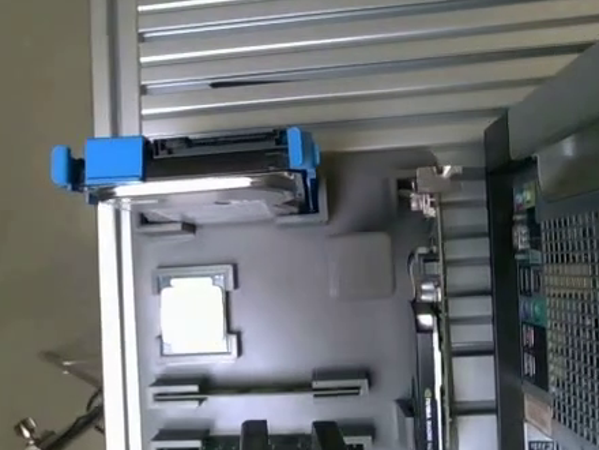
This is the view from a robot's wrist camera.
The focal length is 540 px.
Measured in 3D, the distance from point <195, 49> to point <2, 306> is 112.6 centimeters.
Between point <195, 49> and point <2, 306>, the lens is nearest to point <195, 49>.
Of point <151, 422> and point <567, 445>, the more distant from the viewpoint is point <151, 422>.
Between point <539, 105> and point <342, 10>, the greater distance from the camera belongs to point <342, 10>.
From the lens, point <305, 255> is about 37.5 centimeters away.
